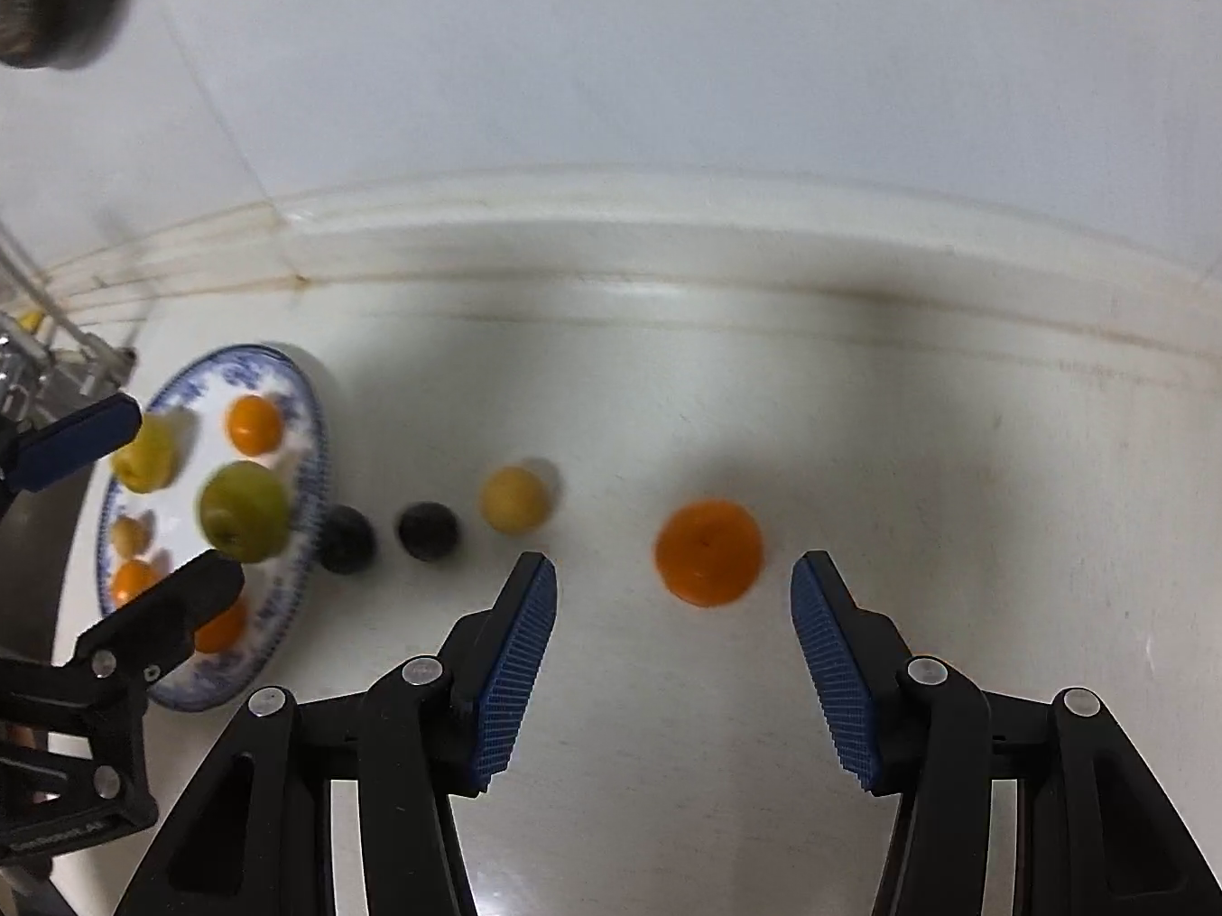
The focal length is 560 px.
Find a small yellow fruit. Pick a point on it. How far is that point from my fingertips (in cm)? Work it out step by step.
Where the fingertips would meet: pixel (678, 567), depth ~ 12.9 cm
Small yellow fruit: pixel (512, 495), depth ~ 21.0 cm
Forward = object depth - fingertip depth = 21.0 - 12.9 = 8.1 cm
Right of the fingertips ~ -6.4 cm
Down from the fingertips ~ -0.5 cm
Straight-line distance = sqrt(forward**2 + right**2 + down**2) = sqrt(8.1**2 + (-6.4)**2 + (-0.5)**2) = 10.3 cm
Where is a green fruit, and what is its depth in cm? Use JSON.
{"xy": [241, 504], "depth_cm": 18.9}
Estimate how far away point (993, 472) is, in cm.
22.8
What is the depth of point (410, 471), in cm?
24.0
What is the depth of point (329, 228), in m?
0.27
